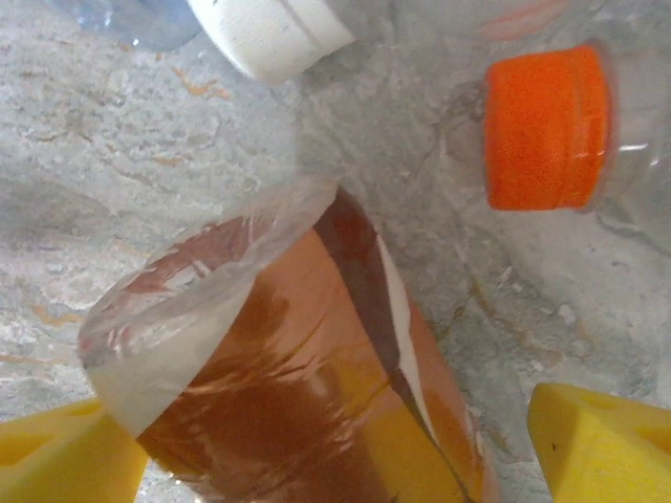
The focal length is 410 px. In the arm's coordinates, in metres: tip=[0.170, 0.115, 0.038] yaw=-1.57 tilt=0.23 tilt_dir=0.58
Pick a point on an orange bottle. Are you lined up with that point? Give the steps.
Orange bottle: at (305, 357)
Going straight down, the gripper lands at: (353, 347)
Gap right in the image ≈ 0.000 m
Gap up in the image ≈ 0.030 m (as if seen from straight overhead; perspective puts the point's pixel below the landing spot)
Image right, in the arm's axes = (cos(yaw), sin(yaw)) = (cos(-1.57), sin(-1.57)) = (0.001, -1.000)
Image up, in the arm's axes = (-sin(yaw), cos(yaw)) = (1.000, 0.001)
Move = gap right · image right + gap up · image up = 0.000 · (0.001, -1.000) + 0.030 · (1.000, 0.001) = (0.030, 0.000) m
New position = tip + move = (0.170, 0.115) + (0.030, 0.000) = (0.200, 0.115) m
Distance to move = √(0.030² + 0.000²) = 0.030 m
Lined up (within 0.02 m)? 0.030 ≥ 0.02, so no
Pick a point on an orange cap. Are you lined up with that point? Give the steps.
Orange cap: at (545, 126)
Going straight down, the gripper lands at: (353, 347)
Gap right in the image ≈ 0.037 m
Gap up in the image ≈ 0.060 m
Image right, in the arm's axes = (cos(yaw), sin(yaw)) = (cos(-1.57), sin(-1.57)) = (0.001, -1.000)
Image up, in the arm's axes = (-sin(yaw), cos(yaw)) = (1.000, 0.001)
Move = gap right · image right + gap up · image up = 0.037 · (0.001, -1.000) + 0.060 · (1.000, 0.001) = (0.060, -0.037) m
New position = tip + move = (0.170, 0.115) + (0.060, -0.037) = (0.230, 0.078) m
Distance to move = √(0.060² + (-0.037)²) = 0.070 m
Lined up (within 0.02 m)? 0.070 ≥ 0.02, so no
